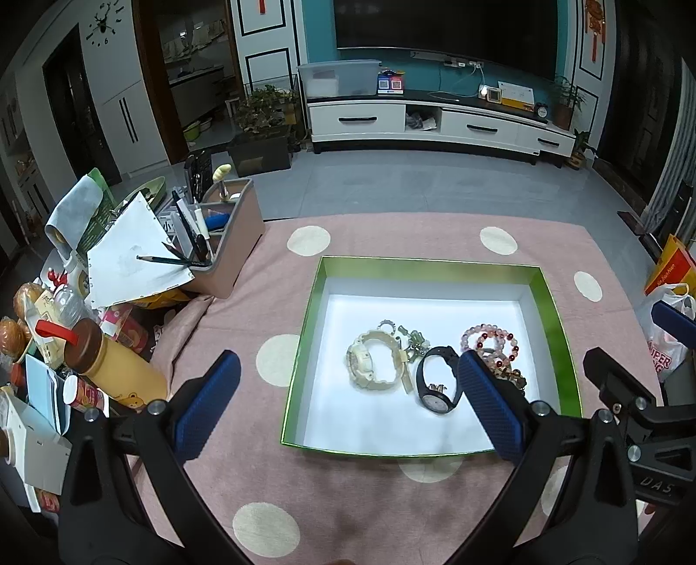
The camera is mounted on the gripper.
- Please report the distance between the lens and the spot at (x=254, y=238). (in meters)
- Roughly 0.43 meters.
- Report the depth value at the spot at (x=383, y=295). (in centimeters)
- Roughly 34 centimeters.
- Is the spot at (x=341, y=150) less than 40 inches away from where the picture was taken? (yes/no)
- No.
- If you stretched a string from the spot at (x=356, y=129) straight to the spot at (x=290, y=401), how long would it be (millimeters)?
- Roughly 1677 millimeters.
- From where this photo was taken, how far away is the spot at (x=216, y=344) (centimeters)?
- Roughly 31 centimeters.
